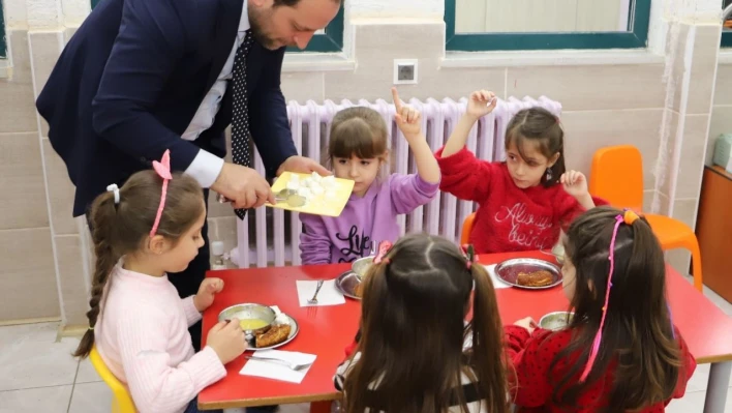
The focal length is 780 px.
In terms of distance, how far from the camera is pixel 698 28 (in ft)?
10.9

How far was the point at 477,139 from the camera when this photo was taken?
3320 millimetres

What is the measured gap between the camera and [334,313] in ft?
6.44

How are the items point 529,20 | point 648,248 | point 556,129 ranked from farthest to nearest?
1. point 529,20
2. point 556,129
3. point 648,248

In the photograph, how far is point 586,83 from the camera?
3.41 metres

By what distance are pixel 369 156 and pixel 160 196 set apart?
0.85 meters

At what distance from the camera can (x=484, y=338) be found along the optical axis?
1.56 metres

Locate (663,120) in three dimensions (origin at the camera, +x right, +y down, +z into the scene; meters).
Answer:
(1.34, -0.39, 3.54)

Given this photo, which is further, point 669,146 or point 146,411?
point 669,146

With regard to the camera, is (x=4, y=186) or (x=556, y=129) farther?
(x=4, y=186)

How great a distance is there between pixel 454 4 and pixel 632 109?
3.08 ft

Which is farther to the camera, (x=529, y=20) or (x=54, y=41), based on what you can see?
(x=529, y=20)

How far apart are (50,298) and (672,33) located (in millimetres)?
2919

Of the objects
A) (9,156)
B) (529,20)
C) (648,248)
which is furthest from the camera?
(529,20)

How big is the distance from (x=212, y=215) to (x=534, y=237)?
1.37 meters

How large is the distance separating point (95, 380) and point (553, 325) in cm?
183

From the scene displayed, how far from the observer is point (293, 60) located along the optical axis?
3.17 m

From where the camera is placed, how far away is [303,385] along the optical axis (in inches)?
64.8

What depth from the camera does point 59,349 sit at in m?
3.15

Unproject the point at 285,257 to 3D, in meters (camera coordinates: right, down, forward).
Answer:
(-0.34, 0.22, 3.36)

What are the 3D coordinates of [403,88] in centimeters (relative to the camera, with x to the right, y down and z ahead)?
(16, -49, 323)

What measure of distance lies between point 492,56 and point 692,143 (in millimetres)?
997

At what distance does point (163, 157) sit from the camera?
1871 mm
